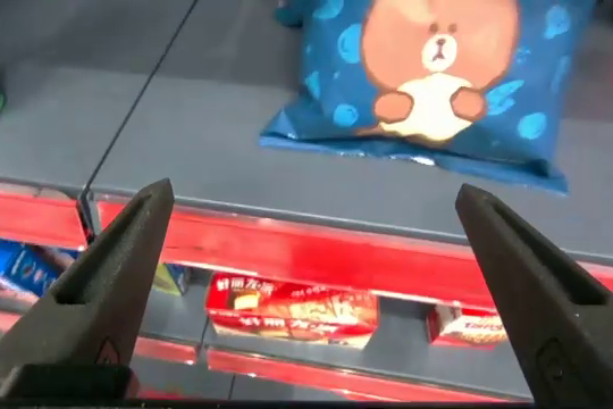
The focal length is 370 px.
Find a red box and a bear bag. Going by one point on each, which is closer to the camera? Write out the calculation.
Red box: at (293, 309), depth ≈ 52.4 cm
Bear bag: at (442, 68), depth ≈ 21.0 cm
Comparison: 21.0 < 52.4
Answer: bear bag
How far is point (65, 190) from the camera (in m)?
0.256
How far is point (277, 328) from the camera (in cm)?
56.0
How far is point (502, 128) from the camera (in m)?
0.225
